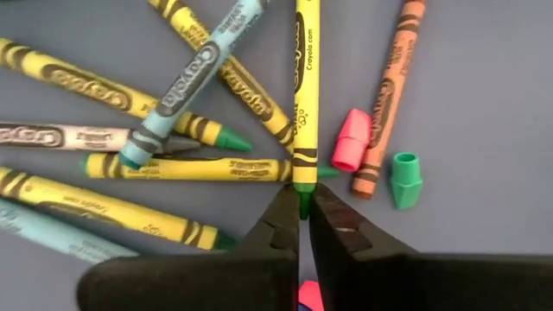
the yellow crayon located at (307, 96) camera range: 9.6 cm
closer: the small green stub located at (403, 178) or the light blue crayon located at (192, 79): The light blue crayon
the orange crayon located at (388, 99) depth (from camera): 11.0 cm
